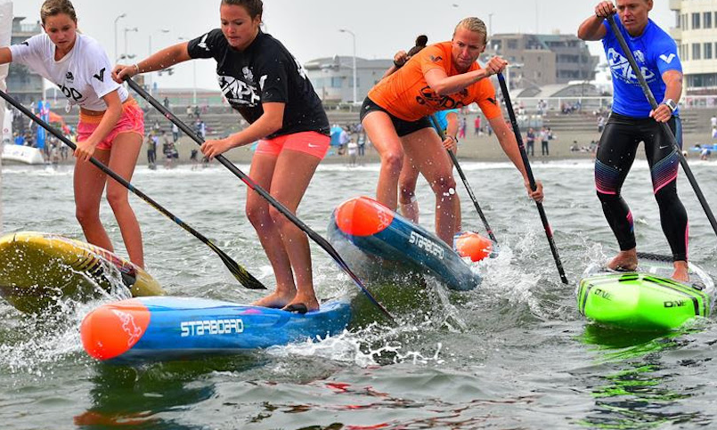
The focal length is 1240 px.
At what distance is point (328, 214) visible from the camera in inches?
750

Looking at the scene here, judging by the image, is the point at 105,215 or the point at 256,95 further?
the point at 105,215

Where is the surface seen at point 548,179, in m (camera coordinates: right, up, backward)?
(4.94, 0.93, -32.50)

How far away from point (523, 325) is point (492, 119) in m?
1.94

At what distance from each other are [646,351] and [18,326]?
403 centimetres

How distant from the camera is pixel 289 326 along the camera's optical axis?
24.6 ft

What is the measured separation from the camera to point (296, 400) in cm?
640

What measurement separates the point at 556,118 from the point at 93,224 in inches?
2175

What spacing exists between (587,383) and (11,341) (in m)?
3.49

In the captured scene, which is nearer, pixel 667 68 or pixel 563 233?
pixel 667 68

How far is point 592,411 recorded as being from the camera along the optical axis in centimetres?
616

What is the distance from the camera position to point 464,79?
8.58 metres

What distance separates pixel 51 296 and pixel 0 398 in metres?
1.88

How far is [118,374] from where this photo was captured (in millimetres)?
6826

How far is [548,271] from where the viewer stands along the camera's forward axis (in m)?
11.4

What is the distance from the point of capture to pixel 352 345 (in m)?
7.67

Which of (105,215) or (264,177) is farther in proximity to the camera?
(105,215)

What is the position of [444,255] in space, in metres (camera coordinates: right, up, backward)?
(0.64, -0.31, -9.38)

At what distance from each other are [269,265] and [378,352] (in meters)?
4.69

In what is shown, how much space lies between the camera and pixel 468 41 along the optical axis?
9.04m

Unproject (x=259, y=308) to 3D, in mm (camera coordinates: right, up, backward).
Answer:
(-587, -555, -7349)

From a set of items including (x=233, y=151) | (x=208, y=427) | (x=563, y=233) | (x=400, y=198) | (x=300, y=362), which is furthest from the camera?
(x=233, y=151)

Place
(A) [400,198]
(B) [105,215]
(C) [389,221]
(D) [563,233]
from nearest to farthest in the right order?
(C) [389,221] → (A) [400,198] → (D) [563,233] → (B) [105,215]
